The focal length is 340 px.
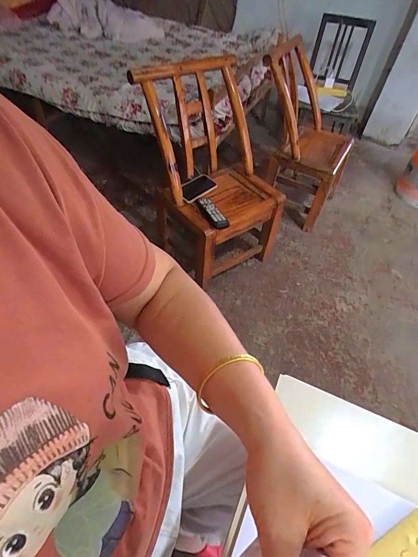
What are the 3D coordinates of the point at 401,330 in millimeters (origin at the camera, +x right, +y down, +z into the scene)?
(714, 191, 1253)

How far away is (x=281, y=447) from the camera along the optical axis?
232mm

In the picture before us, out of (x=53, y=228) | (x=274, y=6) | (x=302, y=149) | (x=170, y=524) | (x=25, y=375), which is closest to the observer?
(x=25, y=375)

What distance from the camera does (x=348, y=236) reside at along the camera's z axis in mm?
1571

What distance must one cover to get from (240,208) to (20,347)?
1.075 metres

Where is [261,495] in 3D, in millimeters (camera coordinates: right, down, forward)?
(34, 141, 219)

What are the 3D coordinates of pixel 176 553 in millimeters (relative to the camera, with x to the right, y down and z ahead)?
(-80, 674, 829)

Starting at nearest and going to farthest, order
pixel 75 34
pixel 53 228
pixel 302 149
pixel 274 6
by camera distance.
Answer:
pixel 53 228 → pixel 302 149 → pixel 274 6 → pixel 75 34

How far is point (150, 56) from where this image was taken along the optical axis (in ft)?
6.047

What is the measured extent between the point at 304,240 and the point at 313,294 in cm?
31.6

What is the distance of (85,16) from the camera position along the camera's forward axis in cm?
186.4

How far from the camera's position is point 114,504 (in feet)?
1.019

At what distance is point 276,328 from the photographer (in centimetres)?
127.6

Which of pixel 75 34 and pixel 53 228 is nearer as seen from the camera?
pixel 53 228

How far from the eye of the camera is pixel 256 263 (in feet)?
4.701

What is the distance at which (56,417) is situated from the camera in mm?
230

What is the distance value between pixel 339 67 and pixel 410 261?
0.954 meters

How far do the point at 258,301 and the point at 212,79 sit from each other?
3.617 ft

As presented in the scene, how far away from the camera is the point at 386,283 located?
1452mm

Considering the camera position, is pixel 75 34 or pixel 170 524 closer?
pixel 170 524

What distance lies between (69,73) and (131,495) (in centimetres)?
169.3

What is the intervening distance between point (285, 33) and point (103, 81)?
0.884 meters

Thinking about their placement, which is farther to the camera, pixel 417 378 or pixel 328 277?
pixel 328 277
